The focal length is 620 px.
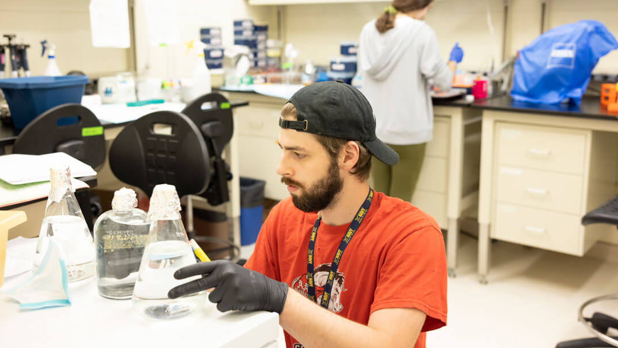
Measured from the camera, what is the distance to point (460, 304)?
9.47 ft

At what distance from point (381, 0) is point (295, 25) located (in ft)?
3.46

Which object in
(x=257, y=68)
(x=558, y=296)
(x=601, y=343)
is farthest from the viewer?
(x=257, y=68)

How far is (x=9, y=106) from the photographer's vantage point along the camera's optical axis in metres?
2.62

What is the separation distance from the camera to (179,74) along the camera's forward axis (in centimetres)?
406

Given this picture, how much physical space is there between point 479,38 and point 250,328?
3296 millimetres

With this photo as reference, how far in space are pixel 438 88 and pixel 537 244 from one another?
91 cm

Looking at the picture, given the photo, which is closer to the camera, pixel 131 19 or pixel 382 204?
pixel 382 204

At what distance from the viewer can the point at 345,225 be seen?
3.89 ft

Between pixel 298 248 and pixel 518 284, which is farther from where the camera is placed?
pixel 518 284

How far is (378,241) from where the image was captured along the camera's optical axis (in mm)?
1135

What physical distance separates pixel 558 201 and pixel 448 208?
556mm

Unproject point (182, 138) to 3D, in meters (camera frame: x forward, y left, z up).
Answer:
(2.47, 0.50, 0.14)

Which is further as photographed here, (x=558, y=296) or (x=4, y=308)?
(x=558, y=296)

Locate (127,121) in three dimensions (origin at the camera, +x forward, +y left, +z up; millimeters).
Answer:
(2821, 823, 240)

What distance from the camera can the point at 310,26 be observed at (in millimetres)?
4597

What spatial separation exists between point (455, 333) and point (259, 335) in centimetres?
191

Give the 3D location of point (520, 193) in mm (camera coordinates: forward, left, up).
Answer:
(2968, -1016, -92)

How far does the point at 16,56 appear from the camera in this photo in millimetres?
2966

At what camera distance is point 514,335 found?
259 centimetres

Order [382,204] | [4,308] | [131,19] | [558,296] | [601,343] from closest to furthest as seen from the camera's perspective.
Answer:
[4,308]
[382,204]
[601,343]
[558,296]
[131,19]

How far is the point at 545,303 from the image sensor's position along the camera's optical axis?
2893 millimetres

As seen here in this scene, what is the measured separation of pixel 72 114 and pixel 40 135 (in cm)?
14
